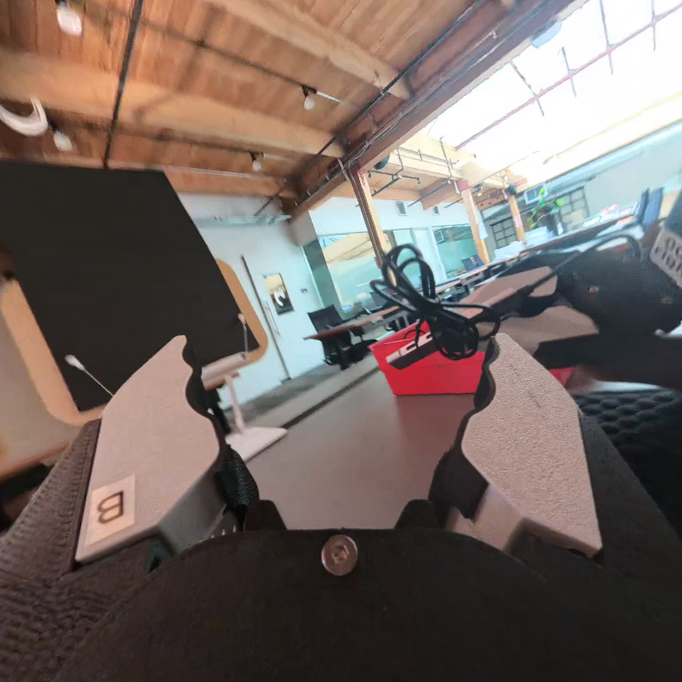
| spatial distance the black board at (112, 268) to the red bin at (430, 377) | 56 cm |
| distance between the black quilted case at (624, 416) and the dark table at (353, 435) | 30 cm |
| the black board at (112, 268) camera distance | 51 cm |
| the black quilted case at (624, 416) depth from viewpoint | 25 cm |
